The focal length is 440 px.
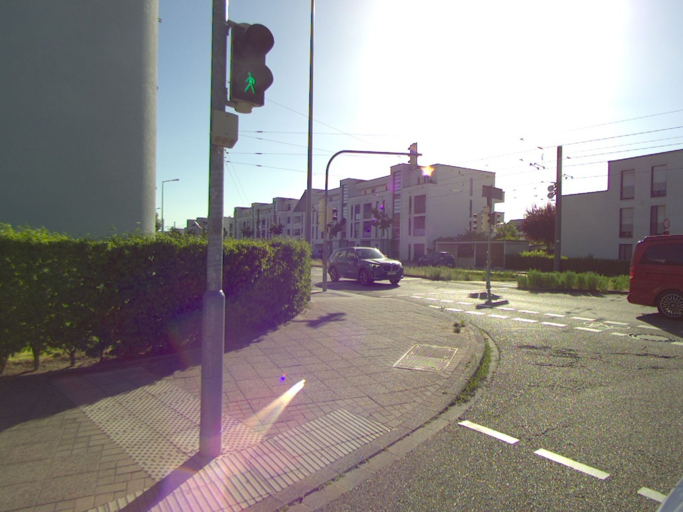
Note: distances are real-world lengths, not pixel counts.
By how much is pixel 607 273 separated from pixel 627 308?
7323 millimetres

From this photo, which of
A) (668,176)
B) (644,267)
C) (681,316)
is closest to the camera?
(681,316)

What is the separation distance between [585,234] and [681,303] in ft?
101

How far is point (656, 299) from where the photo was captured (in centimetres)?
987

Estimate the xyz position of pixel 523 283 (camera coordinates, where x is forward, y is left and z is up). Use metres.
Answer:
(17.19, -7.99, -1.06)

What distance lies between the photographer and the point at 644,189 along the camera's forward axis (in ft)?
106

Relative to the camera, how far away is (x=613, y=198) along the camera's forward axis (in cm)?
3433

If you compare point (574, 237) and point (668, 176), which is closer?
point (668, 176)

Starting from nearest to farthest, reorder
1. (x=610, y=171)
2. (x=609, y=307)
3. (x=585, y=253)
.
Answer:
1. (x=609, y=307)
2. (x=610, y=171)
3. (x=585, y=253)

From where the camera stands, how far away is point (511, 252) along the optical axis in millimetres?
39035

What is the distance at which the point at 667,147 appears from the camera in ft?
101

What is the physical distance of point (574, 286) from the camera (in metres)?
15.5

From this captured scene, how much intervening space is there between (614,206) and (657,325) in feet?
104

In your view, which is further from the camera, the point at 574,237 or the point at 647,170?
the point at 574,237

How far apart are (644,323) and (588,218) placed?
32341mm

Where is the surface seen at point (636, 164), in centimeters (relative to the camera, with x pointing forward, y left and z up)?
(3278, -2435, 689)

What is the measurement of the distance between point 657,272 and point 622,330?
290cm

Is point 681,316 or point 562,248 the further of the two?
point 562,248

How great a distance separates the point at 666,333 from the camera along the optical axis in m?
7.70

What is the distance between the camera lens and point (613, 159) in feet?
112

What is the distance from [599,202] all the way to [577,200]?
199 cm

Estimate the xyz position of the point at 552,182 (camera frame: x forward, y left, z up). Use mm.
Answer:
(34700, -18675, 5744)

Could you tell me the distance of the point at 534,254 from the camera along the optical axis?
3649 cm
